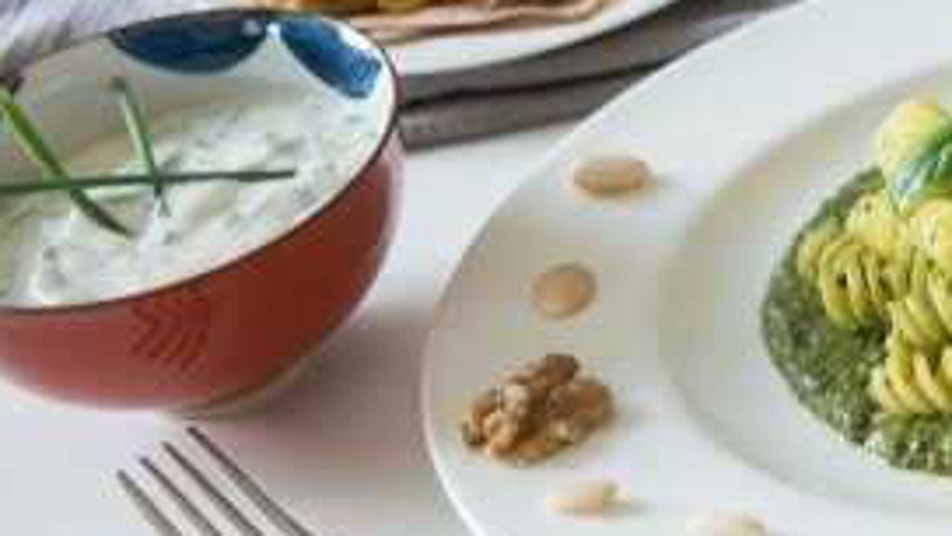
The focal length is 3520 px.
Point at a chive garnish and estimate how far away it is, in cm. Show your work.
Location: (141, 138)
Edges: (117, 78), (166, 215)
Size in pixels = sqrt((166 - 117)**2 + (215 - 78)**2) = 145 px
Actual size ~ 3.5 cm
Distance from the camera = focal length * actual size / size in pixels = 3520 * 3.5 / 145 = 85.0 cm
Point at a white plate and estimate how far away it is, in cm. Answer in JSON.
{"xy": [638, 1], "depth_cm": 96.2}
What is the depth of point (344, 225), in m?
0.805
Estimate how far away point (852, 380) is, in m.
0.782
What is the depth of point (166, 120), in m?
0.867
